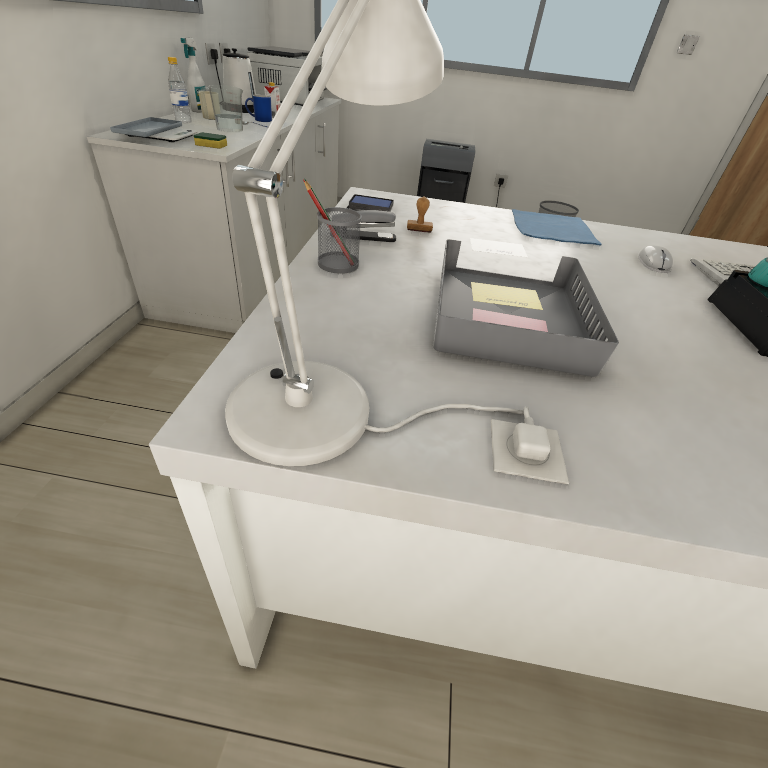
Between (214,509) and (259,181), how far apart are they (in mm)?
429

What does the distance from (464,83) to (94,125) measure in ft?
7.239

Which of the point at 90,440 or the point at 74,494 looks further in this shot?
the point at 90,440

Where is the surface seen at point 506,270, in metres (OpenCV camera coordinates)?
(0.260, -0.240, 0.901)

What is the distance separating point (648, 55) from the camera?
2505 millimetres

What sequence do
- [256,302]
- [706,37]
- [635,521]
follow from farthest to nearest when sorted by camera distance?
[706,37]
[256,302]
[635,521]

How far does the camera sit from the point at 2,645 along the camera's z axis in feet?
3.054

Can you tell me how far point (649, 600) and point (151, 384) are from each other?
1.634m

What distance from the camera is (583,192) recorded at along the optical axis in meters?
3.007

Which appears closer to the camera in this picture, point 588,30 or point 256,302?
point 256,302

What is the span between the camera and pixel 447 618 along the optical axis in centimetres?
75.2

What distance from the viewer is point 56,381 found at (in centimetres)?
151.3

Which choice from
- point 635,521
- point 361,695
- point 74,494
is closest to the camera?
point 635,521

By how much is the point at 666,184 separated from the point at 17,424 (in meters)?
3.777

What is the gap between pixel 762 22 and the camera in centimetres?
234.9

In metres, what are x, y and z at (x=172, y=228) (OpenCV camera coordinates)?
(-0.814, -0.599, 1.637)

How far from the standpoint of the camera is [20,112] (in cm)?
124.1

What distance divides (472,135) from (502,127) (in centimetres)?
19.8

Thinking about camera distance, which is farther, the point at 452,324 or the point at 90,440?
the point at 90,440

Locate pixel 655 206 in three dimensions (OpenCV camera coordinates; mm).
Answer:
(1911, -1250, 2994)

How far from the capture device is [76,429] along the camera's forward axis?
1408 millimetres

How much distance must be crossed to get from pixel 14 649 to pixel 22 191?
1249mm

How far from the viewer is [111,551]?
1.110m
